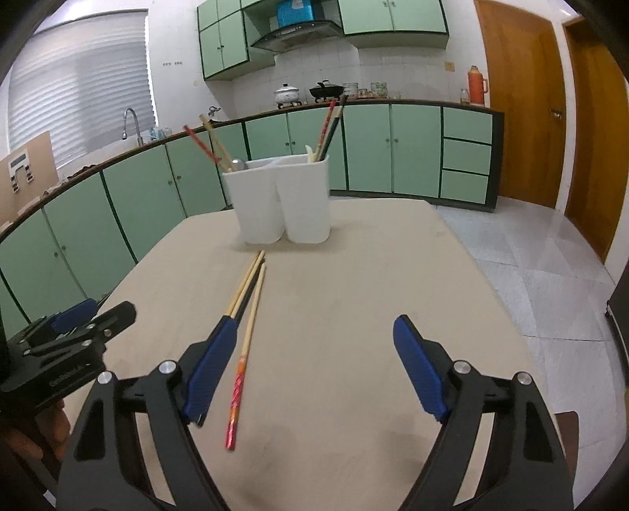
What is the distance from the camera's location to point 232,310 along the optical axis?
25.4 centimetres

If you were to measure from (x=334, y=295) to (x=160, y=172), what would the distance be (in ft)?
5.112

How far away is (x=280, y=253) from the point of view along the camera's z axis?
0.346 metres

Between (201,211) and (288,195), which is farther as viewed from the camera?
(201,211)

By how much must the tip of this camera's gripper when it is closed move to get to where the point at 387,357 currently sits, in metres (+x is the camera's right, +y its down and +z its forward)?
(0.059, 0.049, 0.058)

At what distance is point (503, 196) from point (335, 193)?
1644 mm

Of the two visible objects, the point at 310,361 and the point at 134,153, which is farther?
the point at 134,153

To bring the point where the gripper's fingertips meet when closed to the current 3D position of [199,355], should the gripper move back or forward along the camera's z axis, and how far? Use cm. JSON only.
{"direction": "back", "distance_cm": 5.2}

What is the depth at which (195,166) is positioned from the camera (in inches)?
59.82

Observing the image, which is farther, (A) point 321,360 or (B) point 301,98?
(B) point 301,98

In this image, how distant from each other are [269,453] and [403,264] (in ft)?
0.839

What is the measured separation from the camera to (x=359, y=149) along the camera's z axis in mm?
1654

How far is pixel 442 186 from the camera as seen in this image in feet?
5.032

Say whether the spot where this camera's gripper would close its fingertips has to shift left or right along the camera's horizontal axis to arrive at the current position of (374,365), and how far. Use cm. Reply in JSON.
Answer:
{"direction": "right", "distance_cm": 4.7}

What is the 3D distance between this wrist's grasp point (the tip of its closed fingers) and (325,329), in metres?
0.100

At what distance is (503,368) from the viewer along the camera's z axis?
14.7cm

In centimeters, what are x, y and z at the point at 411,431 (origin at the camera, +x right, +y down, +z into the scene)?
(6.8, 12.4, 12.9)

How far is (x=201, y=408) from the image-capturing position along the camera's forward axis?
2.50 inches

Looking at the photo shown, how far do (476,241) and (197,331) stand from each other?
144.3cm

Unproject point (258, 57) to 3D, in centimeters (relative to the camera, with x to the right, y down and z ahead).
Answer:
(-54.9, -190.3, 165.0)

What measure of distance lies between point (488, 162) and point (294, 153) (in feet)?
5.013

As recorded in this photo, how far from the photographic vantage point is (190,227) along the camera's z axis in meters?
0.484

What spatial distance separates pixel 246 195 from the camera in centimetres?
32.7

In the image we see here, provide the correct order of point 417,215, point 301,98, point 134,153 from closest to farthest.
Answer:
point 417,215, point 134,153, point 301,98

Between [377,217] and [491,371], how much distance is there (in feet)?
1.031

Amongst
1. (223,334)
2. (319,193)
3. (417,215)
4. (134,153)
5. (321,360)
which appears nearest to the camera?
(223,334)

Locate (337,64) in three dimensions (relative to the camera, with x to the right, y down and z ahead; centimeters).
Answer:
(19.7, -179.8, 170.5)
